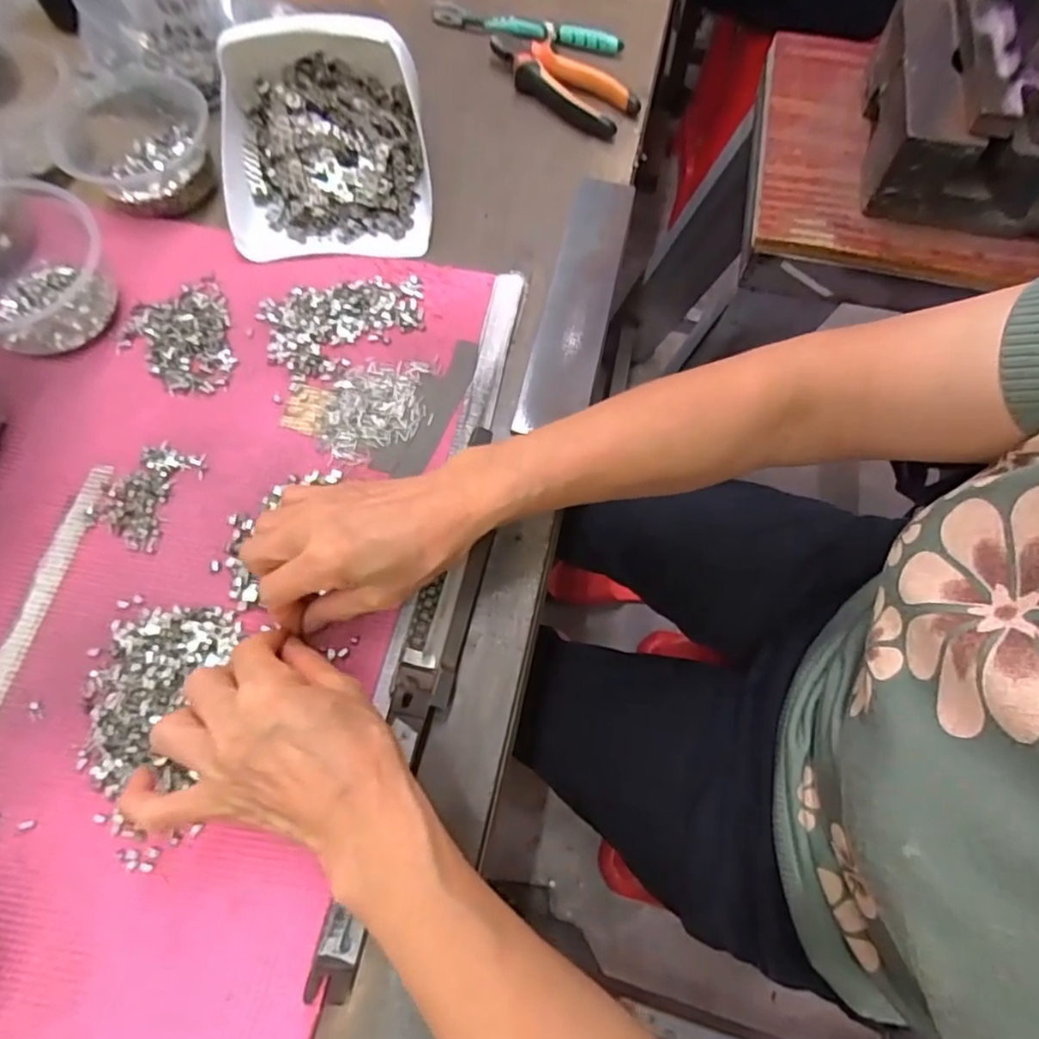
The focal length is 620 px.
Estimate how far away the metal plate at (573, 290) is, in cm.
48.1
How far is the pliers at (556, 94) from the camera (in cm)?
55.9
